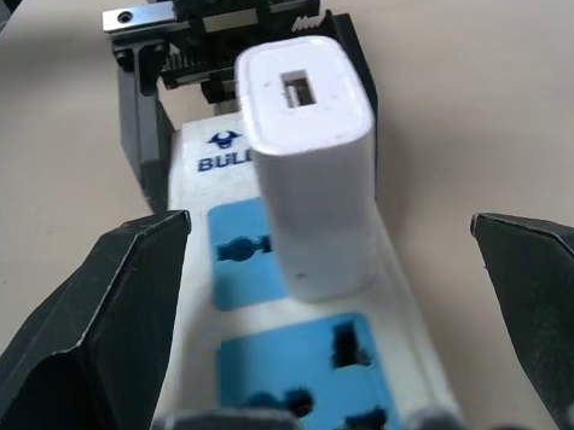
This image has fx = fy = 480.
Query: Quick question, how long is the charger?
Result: 6.1 cm.
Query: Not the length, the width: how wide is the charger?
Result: 2.3 cm.
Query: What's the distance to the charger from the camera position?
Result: 8.9 cm.
